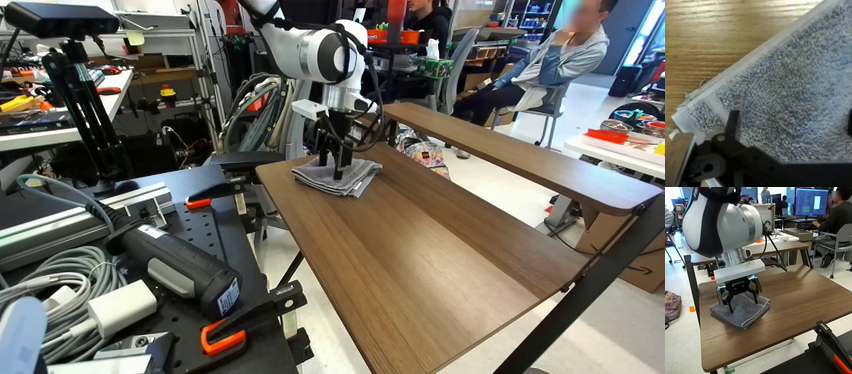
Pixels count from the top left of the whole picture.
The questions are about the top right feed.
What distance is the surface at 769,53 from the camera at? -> 15.7 cm
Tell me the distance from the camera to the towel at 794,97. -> 16.2 cm
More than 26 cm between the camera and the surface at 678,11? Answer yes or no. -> no
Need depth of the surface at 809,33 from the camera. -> 15.1 cm
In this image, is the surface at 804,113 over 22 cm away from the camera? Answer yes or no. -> no
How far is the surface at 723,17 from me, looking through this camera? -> 16.9 cm
